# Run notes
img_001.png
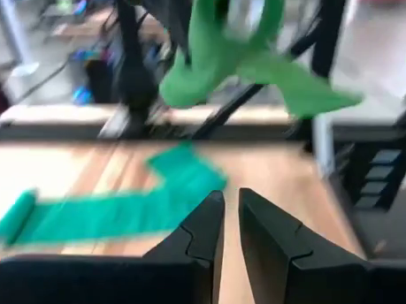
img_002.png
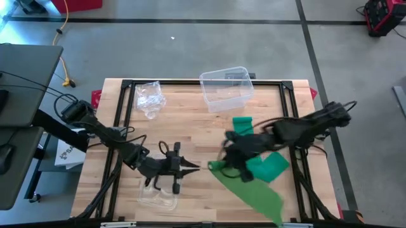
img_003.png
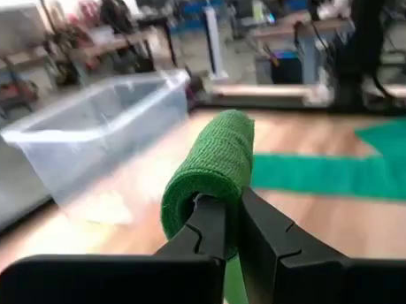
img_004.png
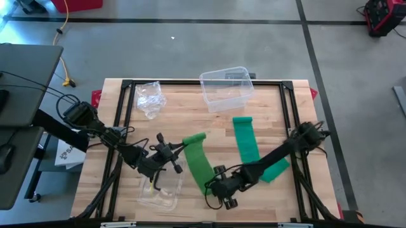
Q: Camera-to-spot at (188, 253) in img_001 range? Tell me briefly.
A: Roughly 60 millimetres.
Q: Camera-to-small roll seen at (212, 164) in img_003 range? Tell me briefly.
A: The depth is 100 millimetres.
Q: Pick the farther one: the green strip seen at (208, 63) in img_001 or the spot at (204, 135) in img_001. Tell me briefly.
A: The spot at (204, 135) in img_001 is farther.
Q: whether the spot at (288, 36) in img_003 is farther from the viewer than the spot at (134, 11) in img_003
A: Nope.
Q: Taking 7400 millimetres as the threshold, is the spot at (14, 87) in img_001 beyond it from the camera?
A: Nope.
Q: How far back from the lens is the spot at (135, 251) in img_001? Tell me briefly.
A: 396 millimetres or so.
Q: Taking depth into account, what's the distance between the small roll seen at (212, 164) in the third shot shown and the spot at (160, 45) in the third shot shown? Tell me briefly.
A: That's roughly 4441 millimetres.
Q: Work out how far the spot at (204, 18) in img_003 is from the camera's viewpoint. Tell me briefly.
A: The depth is 3543 millimetres.
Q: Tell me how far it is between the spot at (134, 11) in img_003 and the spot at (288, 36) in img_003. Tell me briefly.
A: Somewhere around 2524 millimetres.
